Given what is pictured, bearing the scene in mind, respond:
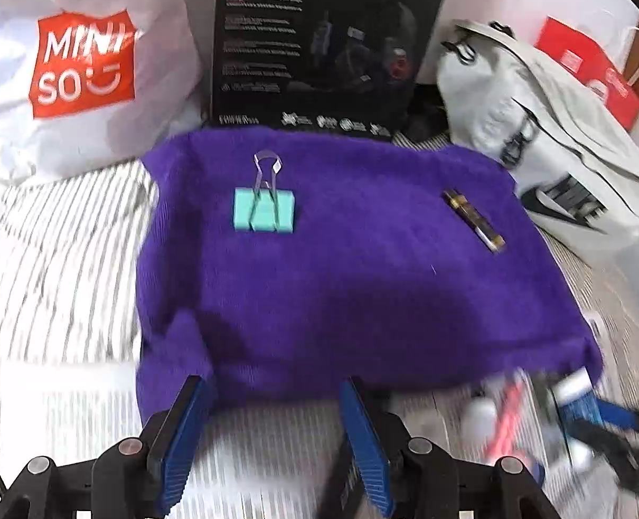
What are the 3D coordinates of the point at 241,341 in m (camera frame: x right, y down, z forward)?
(-0.044, 0.046, 0.174)

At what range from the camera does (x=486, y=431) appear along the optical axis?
0.160 m

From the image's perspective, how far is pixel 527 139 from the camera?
10.93 inches

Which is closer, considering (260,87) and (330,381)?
(330,381)

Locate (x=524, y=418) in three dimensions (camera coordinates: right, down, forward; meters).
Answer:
(0.159, 0.110, 0.186)

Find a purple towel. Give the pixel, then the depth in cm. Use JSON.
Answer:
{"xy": [333, 262], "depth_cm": 22.5}

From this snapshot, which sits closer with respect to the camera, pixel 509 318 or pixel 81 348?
pixel 81 348

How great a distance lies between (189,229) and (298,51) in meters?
0.199

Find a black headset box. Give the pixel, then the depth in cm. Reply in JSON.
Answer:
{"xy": [322, 35], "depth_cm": 25.1}

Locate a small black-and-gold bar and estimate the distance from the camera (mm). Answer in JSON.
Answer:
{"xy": [475, 221], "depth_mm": 290}

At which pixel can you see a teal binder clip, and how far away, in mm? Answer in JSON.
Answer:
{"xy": [264, 209], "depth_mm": 226}

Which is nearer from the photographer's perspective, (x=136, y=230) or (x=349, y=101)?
(x=136, y=230)

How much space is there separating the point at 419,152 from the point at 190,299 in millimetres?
246

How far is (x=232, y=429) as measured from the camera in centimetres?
14.7

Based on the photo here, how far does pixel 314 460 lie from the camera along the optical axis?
14.6cm

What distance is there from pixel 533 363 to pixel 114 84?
361mm

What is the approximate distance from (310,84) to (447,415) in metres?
0.307

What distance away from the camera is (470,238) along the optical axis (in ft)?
0.930

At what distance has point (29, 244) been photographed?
0.607ft

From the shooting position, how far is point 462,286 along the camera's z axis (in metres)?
0.241

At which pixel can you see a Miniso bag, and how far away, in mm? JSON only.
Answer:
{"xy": [84, 67], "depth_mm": 151}

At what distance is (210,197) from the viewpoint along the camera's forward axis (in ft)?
0.771
